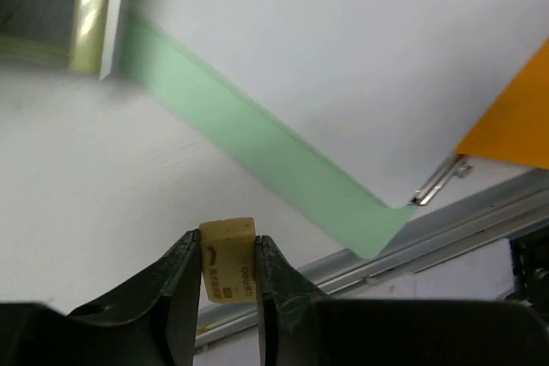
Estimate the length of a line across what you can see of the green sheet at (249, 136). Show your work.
Physical span: about 25.1 cm
Opposite edges: (123, 48), (393, 236)
Span in the image = sqrt((393 - 123)^2 + (236 - 48)^2) = 329 px
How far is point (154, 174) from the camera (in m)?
0.277
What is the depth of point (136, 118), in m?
0.263
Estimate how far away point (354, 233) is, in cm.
30.8
